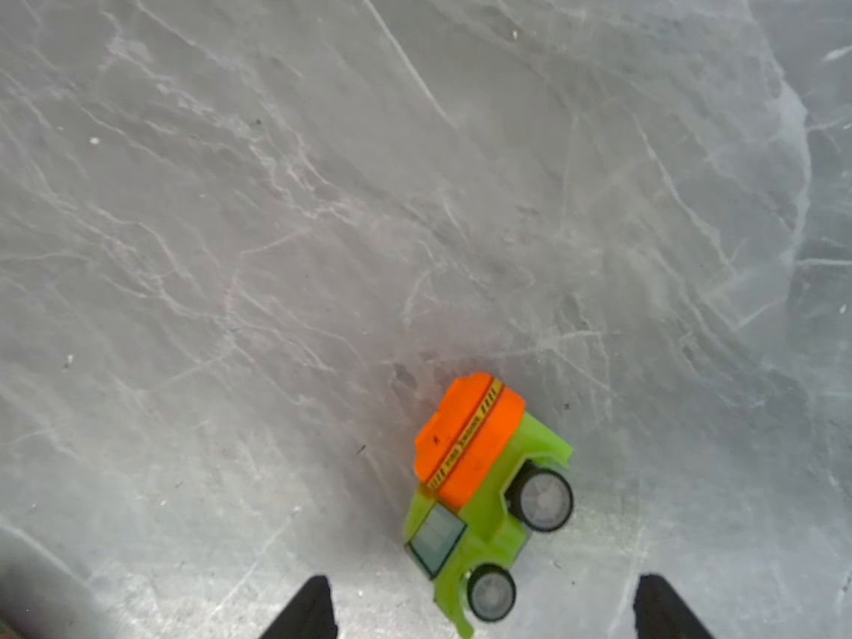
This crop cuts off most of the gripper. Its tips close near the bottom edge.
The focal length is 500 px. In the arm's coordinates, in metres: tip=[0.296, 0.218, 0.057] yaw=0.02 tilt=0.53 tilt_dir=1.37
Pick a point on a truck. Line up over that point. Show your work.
Truck: pixel (488, 500)
Going straight down, the gripper lands at: (478, 561)
Gap right in the image ≈ 0.002 m
Gap up in the image ≈ 0.012 m
Image right, in the arm's axes = (cos(yaw), sin(yaw)) = (cos(0.02), sin(0.02)) = (1.000, 0.020)
Image up, in the arm's axes = (-sin(yaw), cos(yaw)) = (-0.020, 1.000)
Move = gap right × image right + gap up × image up = 0.002 × (1.000, 0.020) + 0.012 × (-0.020, 1.000) = (0.002, 0.012) m
Goal = tip + move = (0.296, 0.218) + (0.002, 0.012) = (0.298, 0.230) m
Distance to move = √(0.002² + 0.012²) = 0.012 m
Lined up before moving (within 0.02 m)? 0.012 < 0.02, so yes
